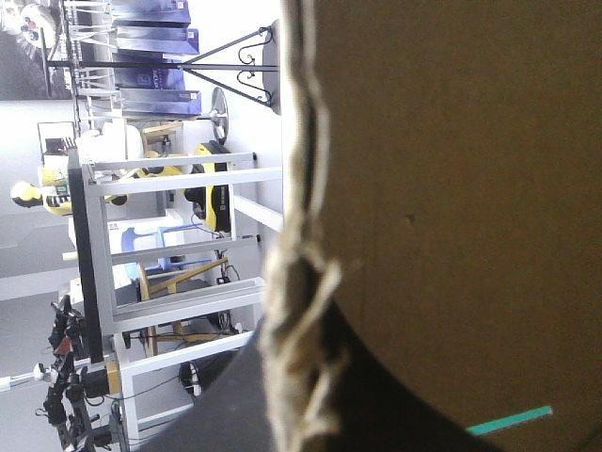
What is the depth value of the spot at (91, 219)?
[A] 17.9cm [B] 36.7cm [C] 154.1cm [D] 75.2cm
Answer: C
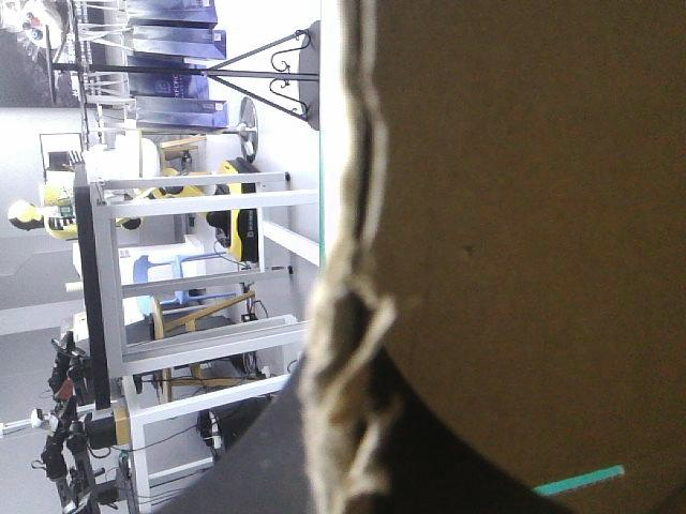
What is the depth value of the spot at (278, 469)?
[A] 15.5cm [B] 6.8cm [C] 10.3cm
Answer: B
